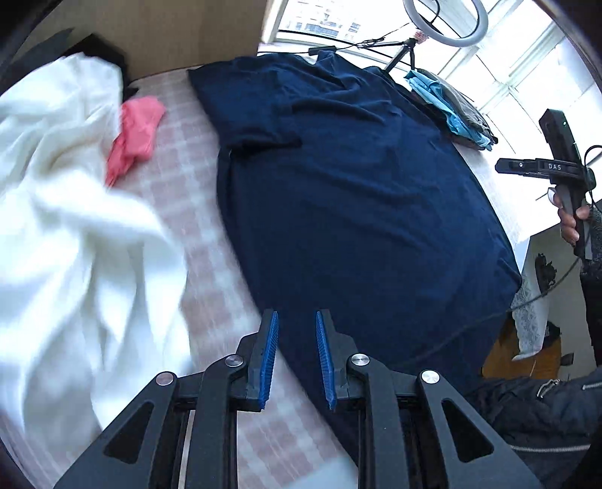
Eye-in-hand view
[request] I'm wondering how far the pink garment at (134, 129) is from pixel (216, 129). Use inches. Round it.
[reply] 4
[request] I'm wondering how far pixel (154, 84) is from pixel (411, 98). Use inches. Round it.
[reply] 21
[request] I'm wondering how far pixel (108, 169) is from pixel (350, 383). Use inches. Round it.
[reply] 10
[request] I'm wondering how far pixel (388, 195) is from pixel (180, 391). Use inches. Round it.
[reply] 12
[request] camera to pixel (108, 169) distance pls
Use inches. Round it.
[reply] 6
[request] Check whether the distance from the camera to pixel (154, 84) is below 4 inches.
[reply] No
